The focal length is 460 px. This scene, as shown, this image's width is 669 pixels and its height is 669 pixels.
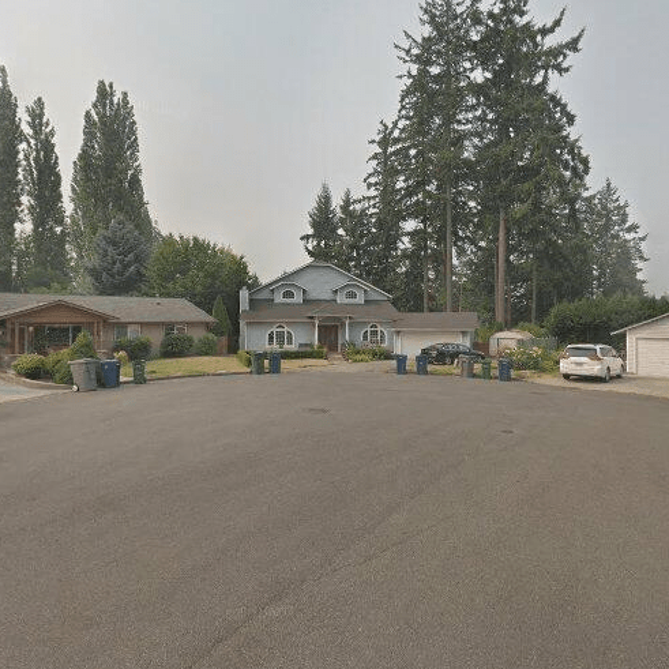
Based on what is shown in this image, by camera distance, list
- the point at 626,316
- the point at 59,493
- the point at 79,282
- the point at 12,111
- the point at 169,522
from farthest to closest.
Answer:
the point at 79,282 → the point at 12,111 → the point at 626,316 → the point at 59,493 → the point at 169,522

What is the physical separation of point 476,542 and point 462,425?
6.33 metres

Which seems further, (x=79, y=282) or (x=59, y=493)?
(x=79, y=282)

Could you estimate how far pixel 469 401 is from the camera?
15.3 metres

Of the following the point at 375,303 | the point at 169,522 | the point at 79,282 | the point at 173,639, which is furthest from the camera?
the point at 79,282

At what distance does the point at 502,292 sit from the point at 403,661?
38.5 m

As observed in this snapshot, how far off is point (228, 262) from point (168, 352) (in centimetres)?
1276

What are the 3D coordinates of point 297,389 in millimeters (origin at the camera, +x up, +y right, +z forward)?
(-2087, -1391, 18227)

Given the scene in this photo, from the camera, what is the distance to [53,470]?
8366 mm

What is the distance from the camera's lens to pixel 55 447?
10.0 meters

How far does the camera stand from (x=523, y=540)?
209 inches

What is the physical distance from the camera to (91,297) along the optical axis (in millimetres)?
35062

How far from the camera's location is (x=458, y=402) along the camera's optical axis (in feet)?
49.2

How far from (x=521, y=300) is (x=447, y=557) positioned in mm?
54071

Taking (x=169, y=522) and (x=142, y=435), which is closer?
(x=169, y=522)

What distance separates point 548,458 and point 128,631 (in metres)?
7.30

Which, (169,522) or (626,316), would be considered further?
(626,316)

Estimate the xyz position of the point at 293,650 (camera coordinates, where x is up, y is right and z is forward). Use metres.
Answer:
(-2.35, -0.30, 3.57)

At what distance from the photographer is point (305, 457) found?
28.8ft

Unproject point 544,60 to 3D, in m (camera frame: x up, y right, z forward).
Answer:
(22.57, 17.31, 36.75)

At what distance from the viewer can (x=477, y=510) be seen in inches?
243

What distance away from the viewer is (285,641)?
3691mm

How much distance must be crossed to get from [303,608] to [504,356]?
2796 cm
